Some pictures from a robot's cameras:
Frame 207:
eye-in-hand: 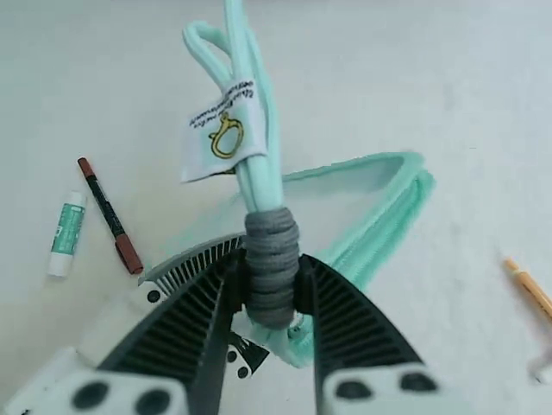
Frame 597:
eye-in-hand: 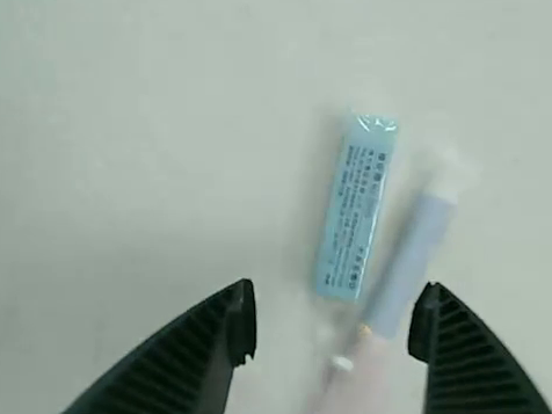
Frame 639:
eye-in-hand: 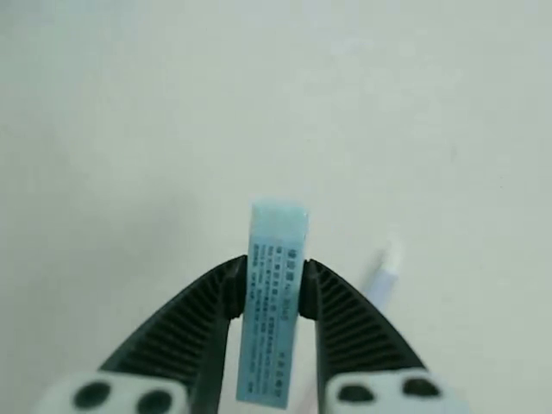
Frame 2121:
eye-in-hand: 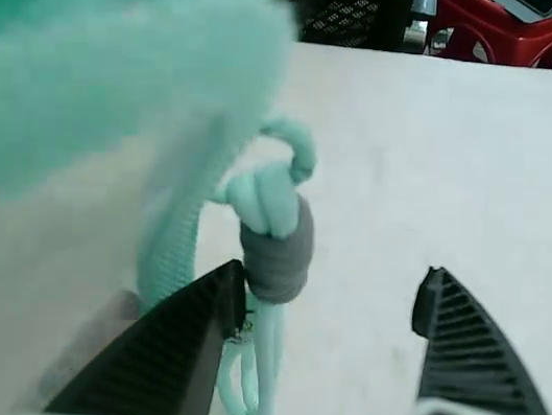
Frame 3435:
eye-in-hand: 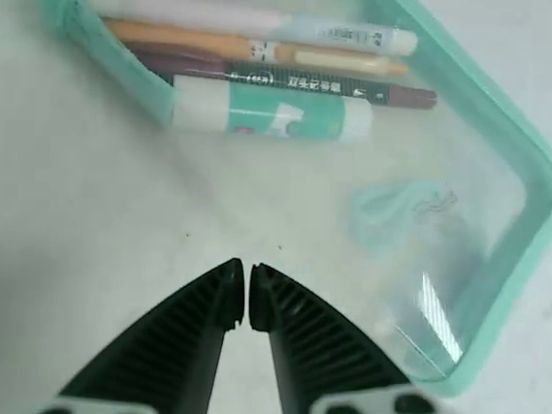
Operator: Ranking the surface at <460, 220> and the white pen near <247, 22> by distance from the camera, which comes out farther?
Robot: The surface at <460, 220>
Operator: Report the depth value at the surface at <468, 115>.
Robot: Approximately 23.6 centimetres
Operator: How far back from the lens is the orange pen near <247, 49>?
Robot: Approximately 19.3 centimetres
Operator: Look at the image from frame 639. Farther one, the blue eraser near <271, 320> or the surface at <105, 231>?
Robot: The surface at <105, 231>
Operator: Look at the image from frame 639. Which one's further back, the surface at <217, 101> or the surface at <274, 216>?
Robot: The surface at <217, 101>
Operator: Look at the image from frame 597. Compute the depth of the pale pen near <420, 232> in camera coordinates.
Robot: Approximately 18.4 centimetres
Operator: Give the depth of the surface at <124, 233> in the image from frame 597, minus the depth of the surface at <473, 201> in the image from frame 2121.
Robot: -9.9 centimetres
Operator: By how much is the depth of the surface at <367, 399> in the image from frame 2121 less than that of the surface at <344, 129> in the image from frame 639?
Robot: 4.0 centimetres
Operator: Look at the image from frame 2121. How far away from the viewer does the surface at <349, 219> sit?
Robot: Approximately 27.3 centimetres
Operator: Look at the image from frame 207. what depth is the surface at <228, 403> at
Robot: Approximately 31.8 centimetres
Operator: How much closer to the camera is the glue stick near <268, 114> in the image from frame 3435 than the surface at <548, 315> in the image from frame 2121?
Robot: 5.8 centimetres
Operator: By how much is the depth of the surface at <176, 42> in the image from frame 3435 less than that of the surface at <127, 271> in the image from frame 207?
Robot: 16.8 centimetres
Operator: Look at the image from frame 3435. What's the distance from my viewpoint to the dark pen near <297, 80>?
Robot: Approximately 19.7 centimetres
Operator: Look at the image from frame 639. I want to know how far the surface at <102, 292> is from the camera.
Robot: Approximately 23.8 centimetres
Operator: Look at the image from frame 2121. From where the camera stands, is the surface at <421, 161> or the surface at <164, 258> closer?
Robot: The surface at <164, 258>
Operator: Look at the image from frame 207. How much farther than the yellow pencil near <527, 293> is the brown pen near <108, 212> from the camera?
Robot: Approximately 5.2 centimetres
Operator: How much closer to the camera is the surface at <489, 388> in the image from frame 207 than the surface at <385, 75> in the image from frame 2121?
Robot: 6.5 centimetres
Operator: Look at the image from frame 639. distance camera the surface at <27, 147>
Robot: Approximately 24.4 centimetres
